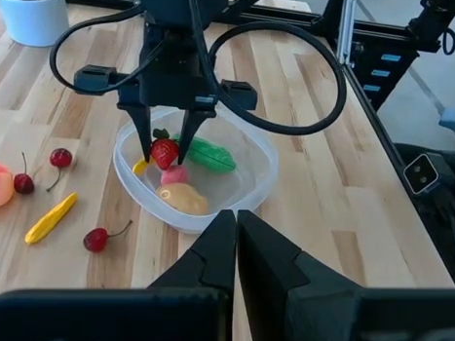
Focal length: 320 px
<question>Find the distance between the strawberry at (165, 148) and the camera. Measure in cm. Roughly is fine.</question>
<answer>35 centimetres</answer>
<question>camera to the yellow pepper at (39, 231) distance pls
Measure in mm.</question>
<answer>317 millimetres</answer>
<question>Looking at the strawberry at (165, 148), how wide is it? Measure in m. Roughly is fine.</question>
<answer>0.03 metres</answer>
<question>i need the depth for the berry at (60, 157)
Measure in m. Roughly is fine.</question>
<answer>0.37 metres</answer>
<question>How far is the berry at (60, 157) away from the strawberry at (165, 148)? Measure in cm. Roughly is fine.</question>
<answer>13 centimetres</answer>
